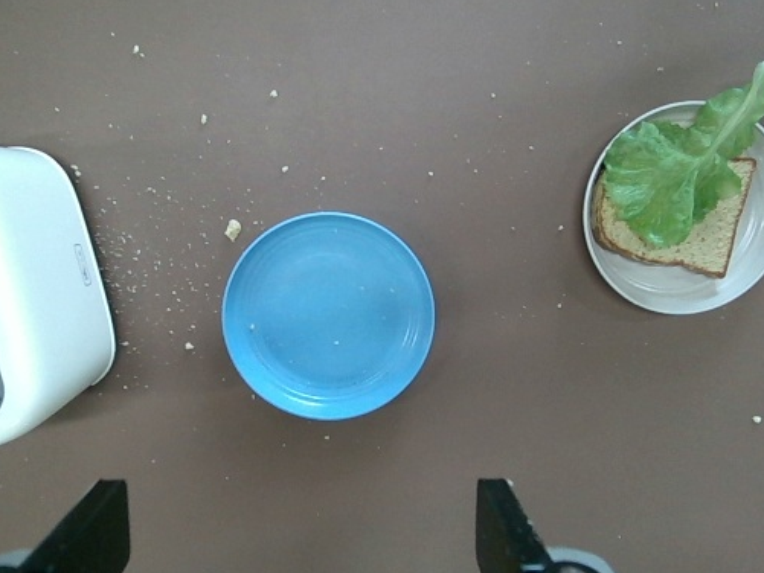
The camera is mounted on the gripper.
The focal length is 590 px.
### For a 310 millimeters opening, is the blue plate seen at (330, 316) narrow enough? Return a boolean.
true

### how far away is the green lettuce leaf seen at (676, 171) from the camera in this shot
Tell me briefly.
I'd estimate 516 millimeters.

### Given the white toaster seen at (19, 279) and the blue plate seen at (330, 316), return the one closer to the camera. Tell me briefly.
It's the white toaster.

